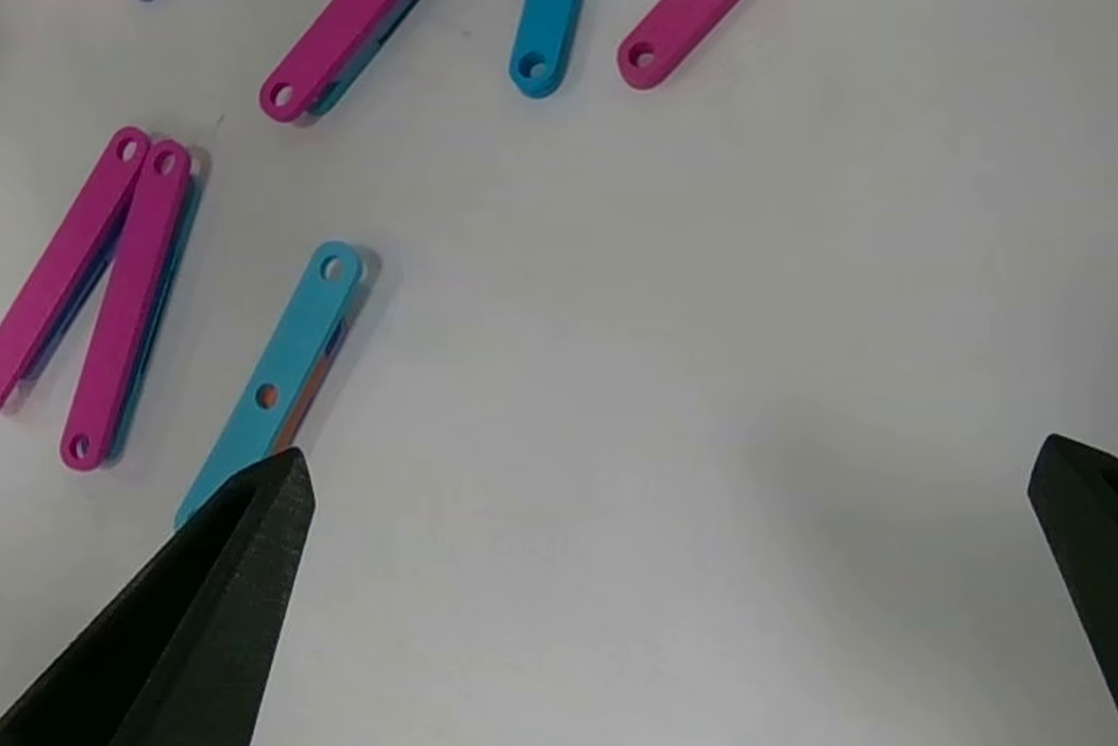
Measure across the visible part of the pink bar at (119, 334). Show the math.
Real size ≈ 12.9 cm
Edge pixels: (81, 470), (175, 142)
Size in the image = sqrt((175 - 81)^2 + (470 - 142)^2) = 341 px
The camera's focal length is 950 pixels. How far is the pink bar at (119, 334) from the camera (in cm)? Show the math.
Distance from the camera = focal length * real size / size in the image = 950 * 12.9 / 341 = 35.9 cm
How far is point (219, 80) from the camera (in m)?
0.368
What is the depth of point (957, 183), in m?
0.281
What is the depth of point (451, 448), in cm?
31.7
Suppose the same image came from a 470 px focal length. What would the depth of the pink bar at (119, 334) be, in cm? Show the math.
Distance from the camera = focal length * real size / size in the image = 470 * 12.9 / 341 = 17.8 cm
